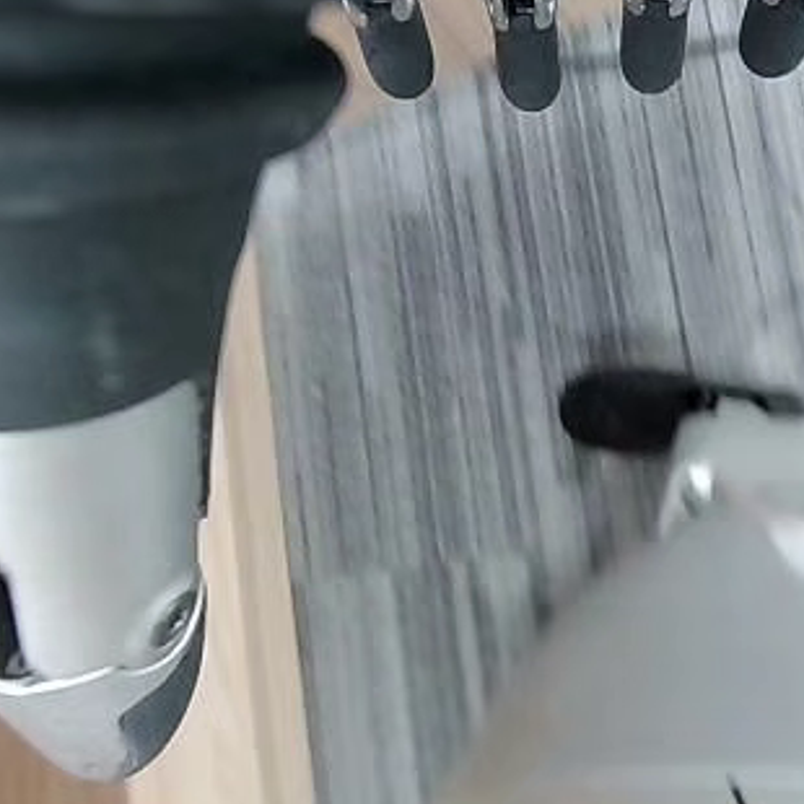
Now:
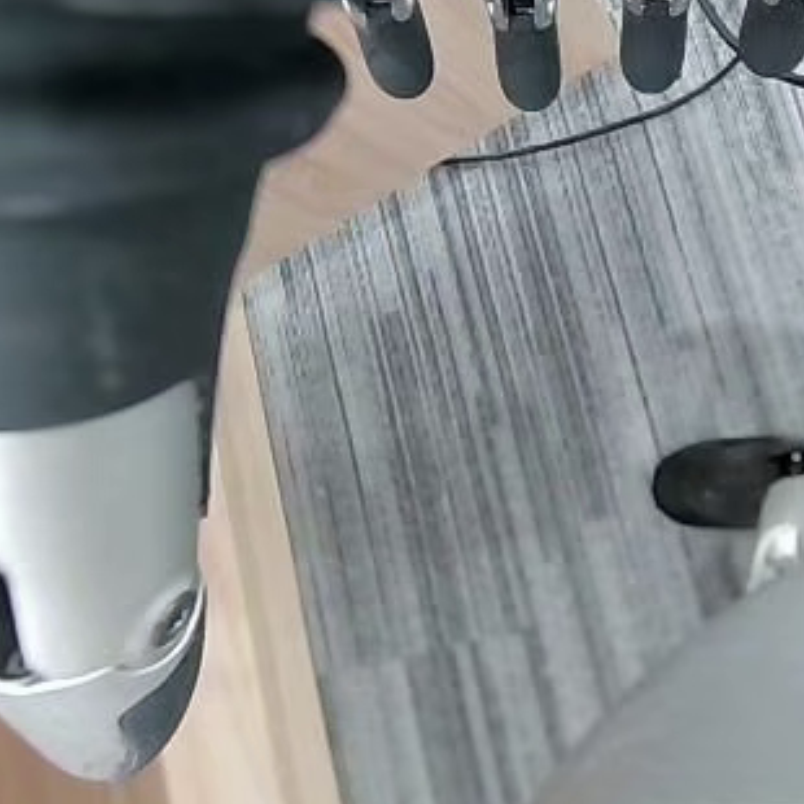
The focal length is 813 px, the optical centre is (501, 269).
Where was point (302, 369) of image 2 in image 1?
[308, 262]
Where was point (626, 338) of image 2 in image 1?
[671, 266]
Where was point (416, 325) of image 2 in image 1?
[443, 228]
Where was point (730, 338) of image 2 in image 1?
[779, 278]
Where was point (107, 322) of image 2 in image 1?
on the gripper
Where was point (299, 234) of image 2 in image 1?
hidden
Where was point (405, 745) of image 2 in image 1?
[383, 661]
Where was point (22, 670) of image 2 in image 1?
on the gripper
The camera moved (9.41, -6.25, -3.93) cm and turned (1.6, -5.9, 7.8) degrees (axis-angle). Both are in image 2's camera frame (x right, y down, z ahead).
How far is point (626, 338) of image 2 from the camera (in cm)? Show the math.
Same point in image 1: (671, 266)
Lens distortion: small
Corrected for the turn = (671, 266) rotated by (-1.6, 5.9, -7.8) degrees = (760, 259)
Disparity in x = 760 - 626 = 134 px
Pixels from centre = 760 - 501 = 259 px
Depth = (focal length * move right - pixels from centre * move ahead) / disparity = (813 * 9.41 - 259 * (-3.93)) / 134 = (7650.33 - (-1017.87)) / 134 = 8668.2 / 134 = 64.7 cm
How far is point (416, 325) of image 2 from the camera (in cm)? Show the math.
Same point in image 1: (443, 228)
Lens distortion: small
Corrected for the turn = (443, 228) rotated by (-1.6, 5.9, -7.8) degrees = (523, 253)
Disparity in x = 523 - 416 = 107 px
Pixels from centre = 523 - 501 = 22 px
Depth = (focal length * move right - pixels from centre * move ahead) / disparity = (813 * 9.41 - 22 * (-3.93)) / 107 = (7650.33 - (-86.46)) / 107 = 7736.79 / 107 = 72.3 cm
